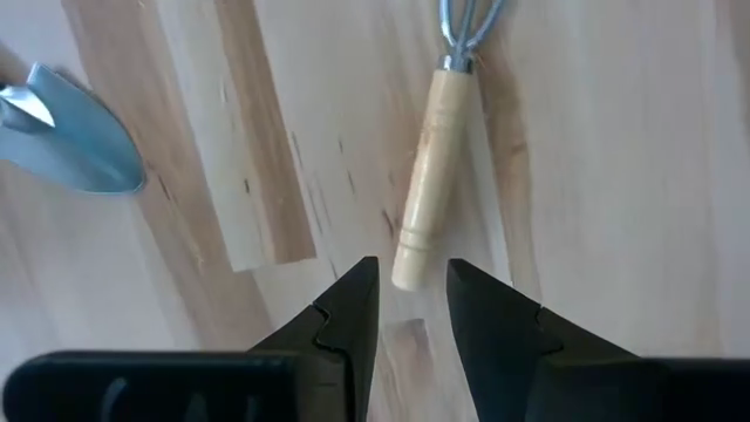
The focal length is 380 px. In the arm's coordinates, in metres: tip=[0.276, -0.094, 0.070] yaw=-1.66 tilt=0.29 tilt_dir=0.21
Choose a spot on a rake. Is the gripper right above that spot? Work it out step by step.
Rake: pixel (436, 176)
Going straight down, the gripper lands at: (412, 249)
Error right in the picture ≈ 0.009 m
Error up in the picture ≈ 0.030 m
Picture right, in the arm's axes = (cos(yaw), sin(yaw)) = (cos(-1.66), sin(-1.66)) = (-0.089, -0.996)
Picture up, in the arm's axes = (-sin(yaw), cos(yaw)) = (0.996, -0.089)
Move = error right × picture right + error up × picture up = 0.009 × (-0.089, -0.996) + 0.030 × (0.996, -0.089) = (0.029, -0.012) m
New position = tip + move = (0.276, -0.094) + (0.029, -0.012) = (0.305, -0.106) m
Distance to move = √(0.029² + (-0.012)²) = 0.031 m
Lined up (within 0.02 m)? 0.031 ≥ 0.02, so no
